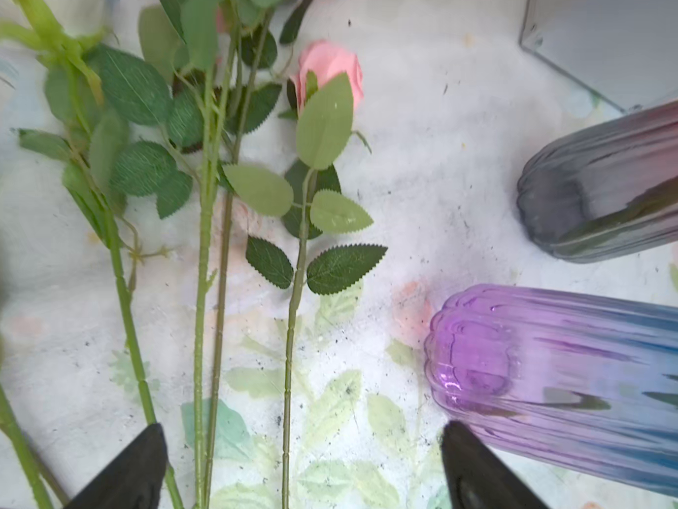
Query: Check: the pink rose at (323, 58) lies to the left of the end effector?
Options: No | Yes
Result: No
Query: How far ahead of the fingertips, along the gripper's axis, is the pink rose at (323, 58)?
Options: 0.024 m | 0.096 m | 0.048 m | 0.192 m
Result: 0.192 m
